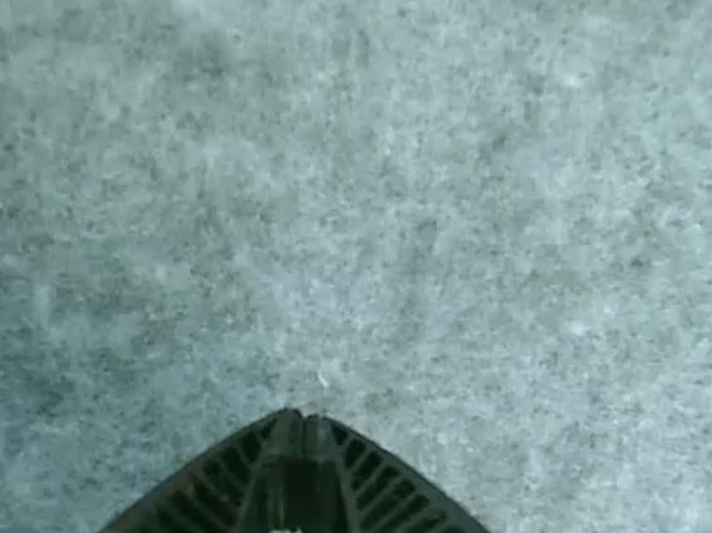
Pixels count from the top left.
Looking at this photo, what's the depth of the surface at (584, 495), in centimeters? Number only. 14.0
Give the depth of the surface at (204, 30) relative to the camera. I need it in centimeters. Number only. 14.1
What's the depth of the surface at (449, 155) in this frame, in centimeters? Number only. 14.4
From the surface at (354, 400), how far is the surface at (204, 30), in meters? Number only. 0.074
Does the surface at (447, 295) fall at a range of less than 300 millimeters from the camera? Yes
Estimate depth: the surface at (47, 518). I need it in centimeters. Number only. 12.7
